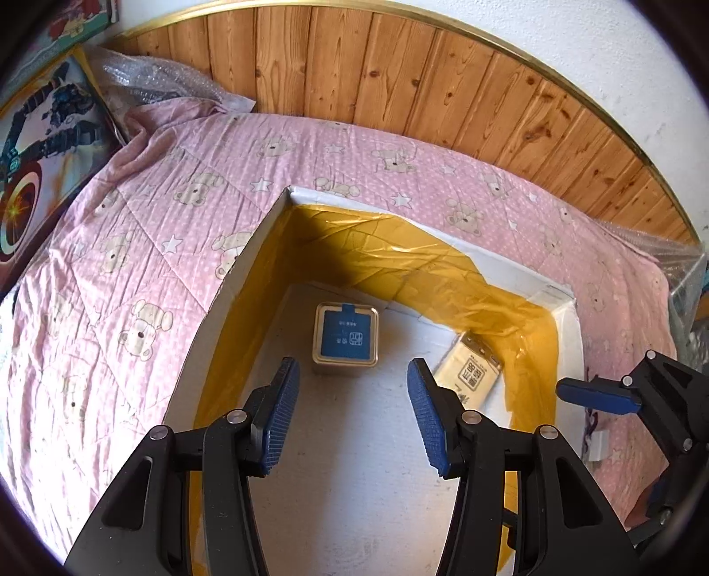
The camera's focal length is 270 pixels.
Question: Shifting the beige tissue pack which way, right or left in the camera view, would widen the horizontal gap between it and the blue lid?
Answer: right

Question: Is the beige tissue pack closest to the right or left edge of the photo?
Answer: right

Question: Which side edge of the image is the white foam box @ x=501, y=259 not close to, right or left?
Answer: left

